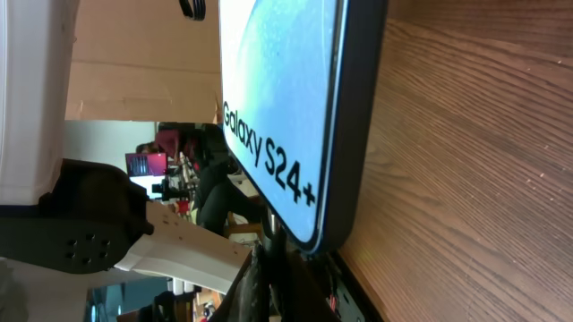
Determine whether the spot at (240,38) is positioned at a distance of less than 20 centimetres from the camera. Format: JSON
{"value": true}
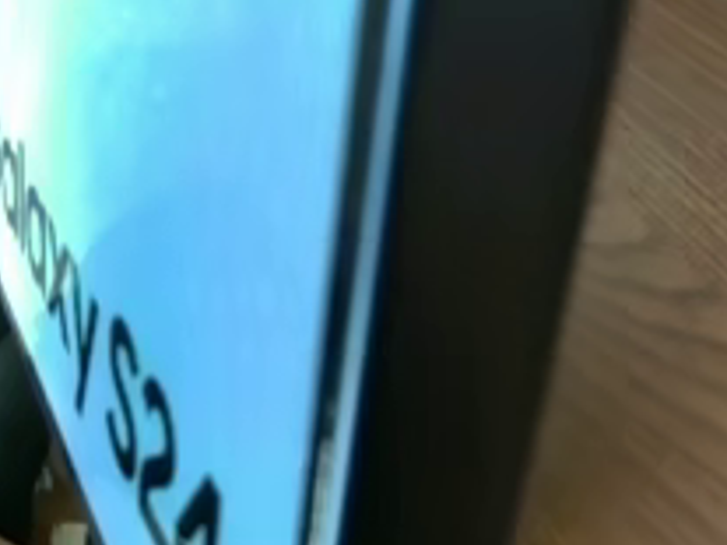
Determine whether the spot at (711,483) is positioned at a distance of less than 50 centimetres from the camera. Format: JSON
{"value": true}
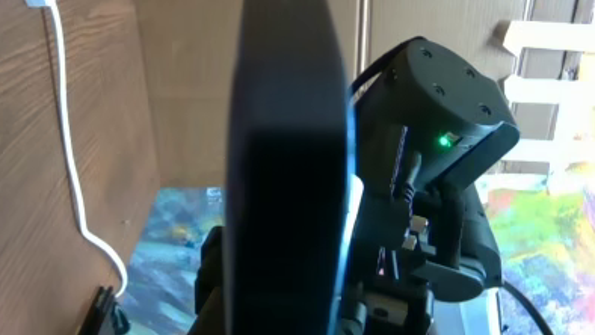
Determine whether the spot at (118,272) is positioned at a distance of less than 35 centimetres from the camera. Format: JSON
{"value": false}
